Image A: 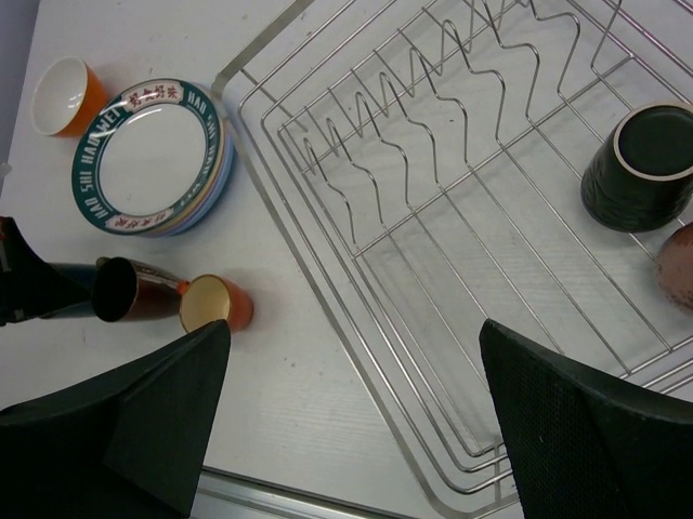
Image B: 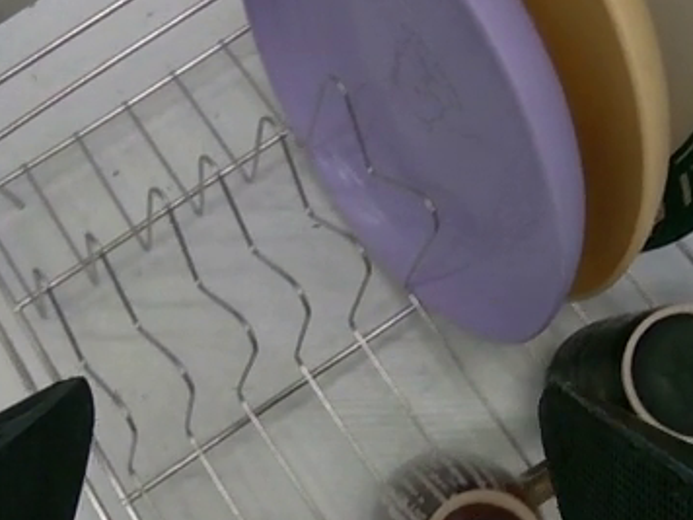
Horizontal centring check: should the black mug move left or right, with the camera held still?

Left

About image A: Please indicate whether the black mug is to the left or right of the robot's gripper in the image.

Right

